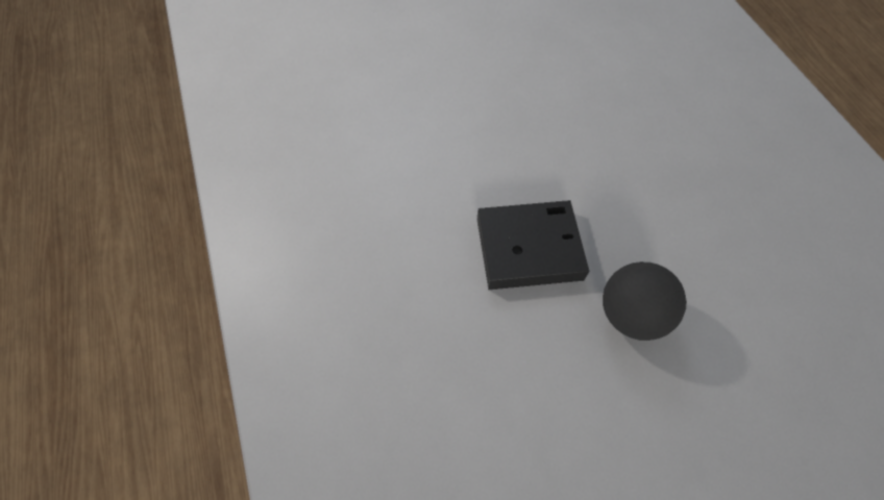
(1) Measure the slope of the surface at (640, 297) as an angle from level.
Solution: Approx. 30°
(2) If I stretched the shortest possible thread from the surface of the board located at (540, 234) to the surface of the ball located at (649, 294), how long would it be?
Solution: Approx. 1.6 centimeters
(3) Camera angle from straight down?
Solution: Approx. 28°
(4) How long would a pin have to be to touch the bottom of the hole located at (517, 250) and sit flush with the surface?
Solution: Approx. 0.5 centimeters
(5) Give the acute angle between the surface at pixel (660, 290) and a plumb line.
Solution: Approx. 82°
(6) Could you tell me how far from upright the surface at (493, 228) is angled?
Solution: Approx. 90°
